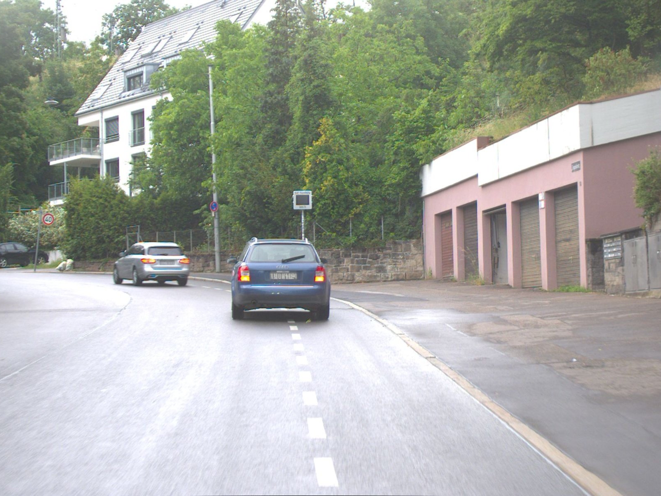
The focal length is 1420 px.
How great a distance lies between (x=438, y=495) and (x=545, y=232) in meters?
29.1

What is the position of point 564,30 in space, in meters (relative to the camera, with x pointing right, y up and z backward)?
(6.25, 5.76, -37.91)

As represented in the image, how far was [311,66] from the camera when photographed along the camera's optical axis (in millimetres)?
52447

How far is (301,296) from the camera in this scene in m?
23.7

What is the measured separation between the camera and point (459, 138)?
46357 millimetres

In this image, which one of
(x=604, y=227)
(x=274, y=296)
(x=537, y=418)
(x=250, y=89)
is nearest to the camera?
(x=537, y=418)

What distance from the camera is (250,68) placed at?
5622cm

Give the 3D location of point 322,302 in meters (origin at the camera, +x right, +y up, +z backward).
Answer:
(-0.13, -0.92, -23.81)

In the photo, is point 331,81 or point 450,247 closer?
point 450,247

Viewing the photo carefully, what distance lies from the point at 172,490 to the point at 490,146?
1315 inches

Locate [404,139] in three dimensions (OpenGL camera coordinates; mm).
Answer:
(2540, 3705, -48608)

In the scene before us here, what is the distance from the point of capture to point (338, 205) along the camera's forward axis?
48809mm

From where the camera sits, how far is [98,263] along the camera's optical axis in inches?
2788

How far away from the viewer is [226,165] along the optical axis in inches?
2615

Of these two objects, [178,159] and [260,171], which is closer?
[260,171]

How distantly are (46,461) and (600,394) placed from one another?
18.7 feet

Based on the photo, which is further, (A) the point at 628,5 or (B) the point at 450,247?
(B) the point at 450,247

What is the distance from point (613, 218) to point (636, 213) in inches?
21.8

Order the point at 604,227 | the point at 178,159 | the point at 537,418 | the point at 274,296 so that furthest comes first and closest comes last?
the point at 178,159 > the point at 604,227 > the point at 274,296 > the point at 537,418

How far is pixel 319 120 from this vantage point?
166ft

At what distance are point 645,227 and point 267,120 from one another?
25.3 meters

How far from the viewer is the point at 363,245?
4861 cm

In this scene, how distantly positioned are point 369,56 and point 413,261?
22205mm
